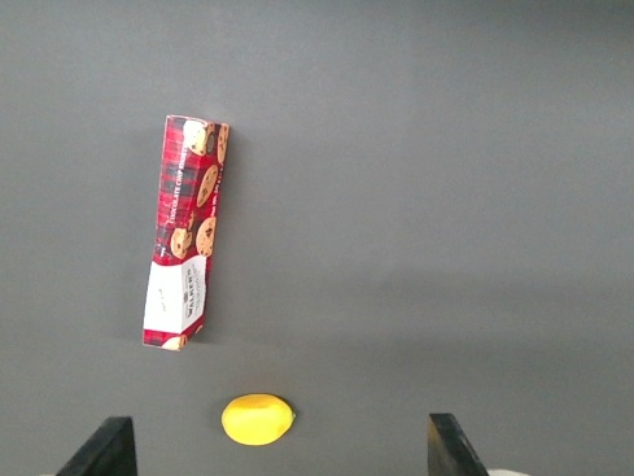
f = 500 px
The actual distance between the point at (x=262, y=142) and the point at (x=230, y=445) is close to 37cm.
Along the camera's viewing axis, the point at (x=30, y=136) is 54cm out.
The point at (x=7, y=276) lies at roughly 56cm from the camera.
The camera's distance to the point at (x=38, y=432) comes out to 60cm.
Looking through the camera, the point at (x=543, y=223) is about 57cm away.
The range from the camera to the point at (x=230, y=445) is 61cm.
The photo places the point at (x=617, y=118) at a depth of 55cm.
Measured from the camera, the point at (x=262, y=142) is 55cm away.
